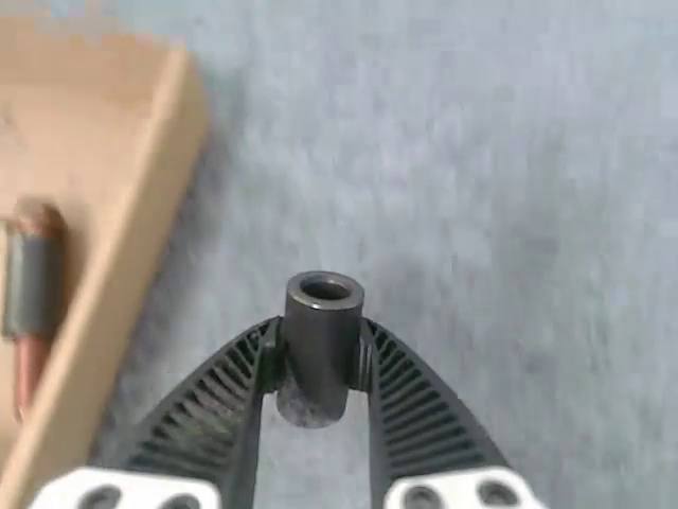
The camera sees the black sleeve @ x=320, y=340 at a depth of 5 inches.
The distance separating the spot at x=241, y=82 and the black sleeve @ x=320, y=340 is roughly 8 inches.
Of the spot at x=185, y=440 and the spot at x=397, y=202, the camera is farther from the spot at x=397, y=202.
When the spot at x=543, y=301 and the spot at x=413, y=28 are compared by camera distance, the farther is the spot at x=413, y=28.
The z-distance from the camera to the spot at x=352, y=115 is 11 inches.
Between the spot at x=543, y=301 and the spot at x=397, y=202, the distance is 3 inches.
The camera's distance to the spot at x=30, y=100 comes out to 10 inches.
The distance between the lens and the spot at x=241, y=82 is 11 inches.
